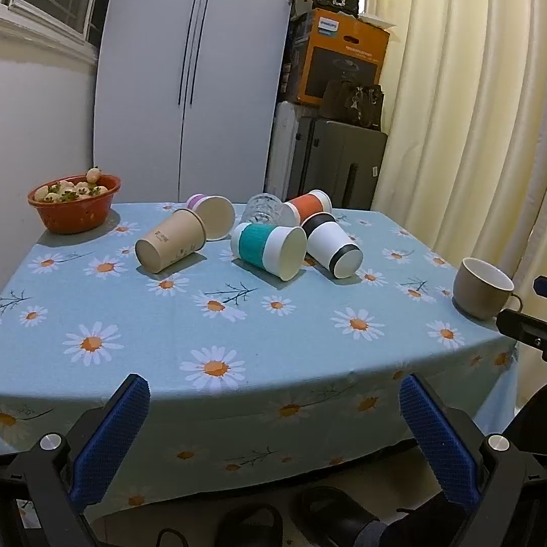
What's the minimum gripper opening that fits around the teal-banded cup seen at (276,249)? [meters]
0.062

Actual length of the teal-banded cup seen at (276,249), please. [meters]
0.105

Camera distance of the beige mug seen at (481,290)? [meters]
0.391

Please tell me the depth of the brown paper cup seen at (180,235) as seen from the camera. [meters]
0.401

